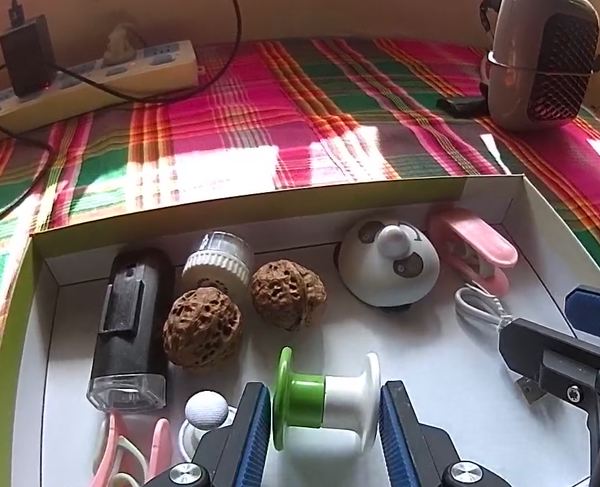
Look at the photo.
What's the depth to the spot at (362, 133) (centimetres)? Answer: Looks like 27.6 cm.
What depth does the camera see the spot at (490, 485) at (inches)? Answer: It's 2.6 in away.
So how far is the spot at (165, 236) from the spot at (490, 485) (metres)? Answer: Looks like 0.151 m.
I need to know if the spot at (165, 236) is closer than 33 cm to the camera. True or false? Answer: true
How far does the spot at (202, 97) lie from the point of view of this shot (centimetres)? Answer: Maybe 32.5 cm.
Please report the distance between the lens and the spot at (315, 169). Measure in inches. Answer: Looks like 9.7 in.
